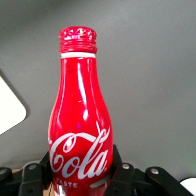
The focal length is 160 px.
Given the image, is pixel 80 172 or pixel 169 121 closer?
pixel 80 172

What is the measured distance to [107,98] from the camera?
50.1 cm

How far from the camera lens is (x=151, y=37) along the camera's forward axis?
474mm

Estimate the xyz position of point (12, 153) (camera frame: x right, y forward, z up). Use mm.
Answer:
(-285, 507, -185)

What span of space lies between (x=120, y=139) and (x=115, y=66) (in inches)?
9.62

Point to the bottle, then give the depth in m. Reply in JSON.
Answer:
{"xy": [80, 122], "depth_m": 0.102}

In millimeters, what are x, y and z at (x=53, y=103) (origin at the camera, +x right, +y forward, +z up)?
(-138, 485, -16)

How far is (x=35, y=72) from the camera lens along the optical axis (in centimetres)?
45.7

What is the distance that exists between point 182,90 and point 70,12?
42.0cm

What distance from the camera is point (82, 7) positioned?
43.4cm

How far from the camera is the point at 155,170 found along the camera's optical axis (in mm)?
101

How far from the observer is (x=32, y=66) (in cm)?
45.2

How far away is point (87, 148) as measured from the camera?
3.99 inches

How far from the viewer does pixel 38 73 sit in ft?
1.505

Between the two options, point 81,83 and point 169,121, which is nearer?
point 81,83

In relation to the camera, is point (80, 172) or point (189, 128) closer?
point (80, 172)

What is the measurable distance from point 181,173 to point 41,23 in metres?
0.708

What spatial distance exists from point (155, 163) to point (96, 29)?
50.1 centimetres
